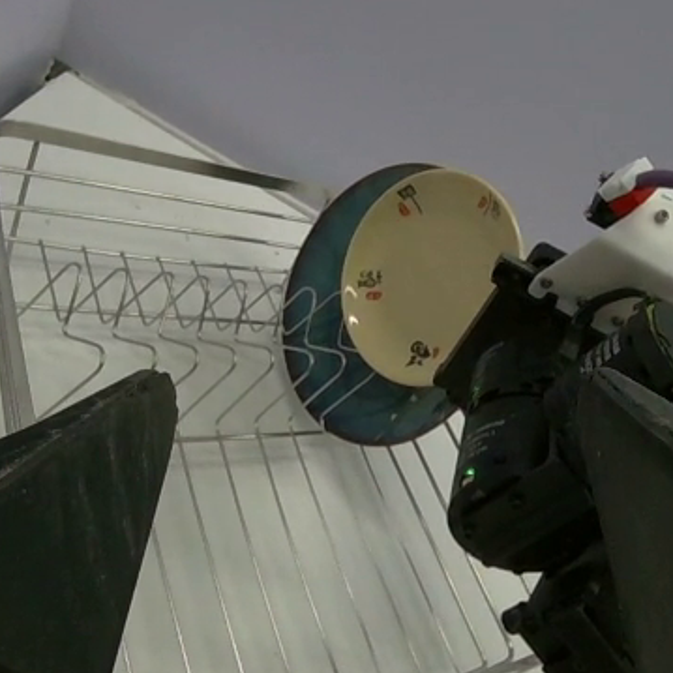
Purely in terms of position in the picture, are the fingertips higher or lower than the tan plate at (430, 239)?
Lower
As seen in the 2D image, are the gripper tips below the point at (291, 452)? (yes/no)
No
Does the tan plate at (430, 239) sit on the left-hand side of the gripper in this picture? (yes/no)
No
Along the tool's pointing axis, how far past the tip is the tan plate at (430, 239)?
28.7cm
